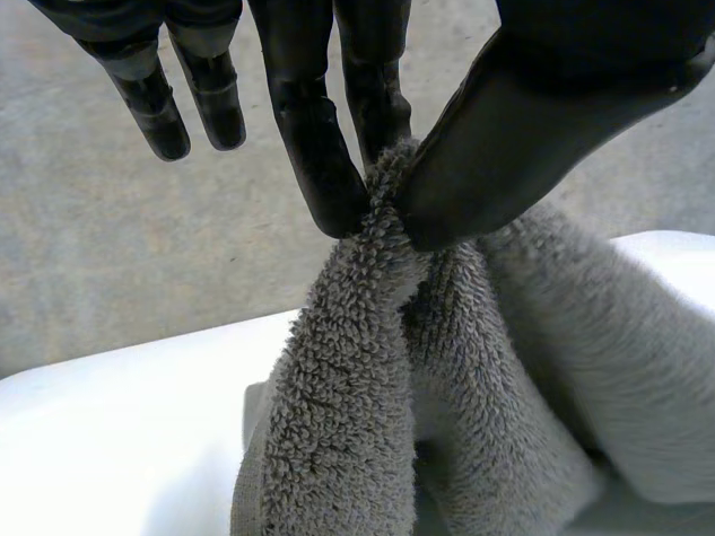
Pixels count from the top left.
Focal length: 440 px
How far into the scene is the spot at pixel (x=120, y=460), counting from the camera in cm? A rough figure will do.

39

I'd like the distance from the camera to the spot at pixel (x=43, y=507). Use cm. A rough figure will do.

35

What's the z-distance of the spot at pixel (x=86, y=264) from the camera in cm? A rough figure will do.

62

